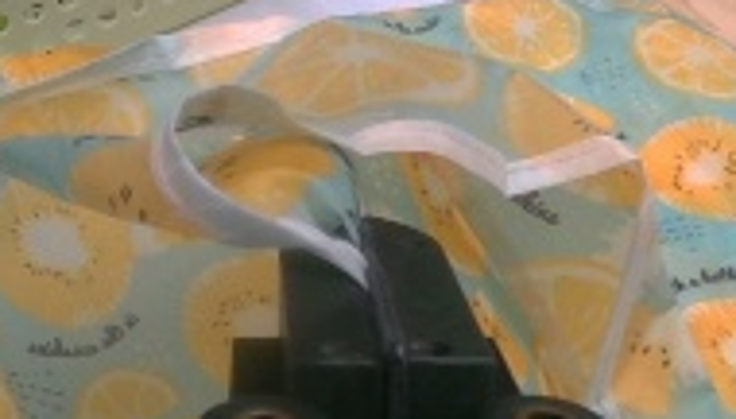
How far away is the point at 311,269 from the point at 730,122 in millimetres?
270

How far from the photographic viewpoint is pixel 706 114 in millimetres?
337

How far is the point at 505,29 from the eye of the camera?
371 millimetres

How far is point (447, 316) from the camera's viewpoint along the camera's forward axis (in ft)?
0.296

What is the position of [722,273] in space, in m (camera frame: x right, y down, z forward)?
(0.116, 0.022, 0.291)

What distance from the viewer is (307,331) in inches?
3.46

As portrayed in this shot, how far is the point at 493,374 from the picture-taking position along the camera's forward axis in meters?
0.083

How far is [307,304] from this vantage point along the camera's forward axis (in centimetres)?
9.4

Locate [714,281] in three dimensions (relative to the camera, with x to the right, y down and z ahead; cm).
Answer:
(11.3, 2.4, 28.9)

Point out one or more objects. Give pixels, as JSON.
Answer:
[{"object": "bag", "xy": [44, 246]}]

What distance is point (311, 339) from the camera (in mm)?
86

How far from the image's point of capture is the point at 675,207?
1.019ft
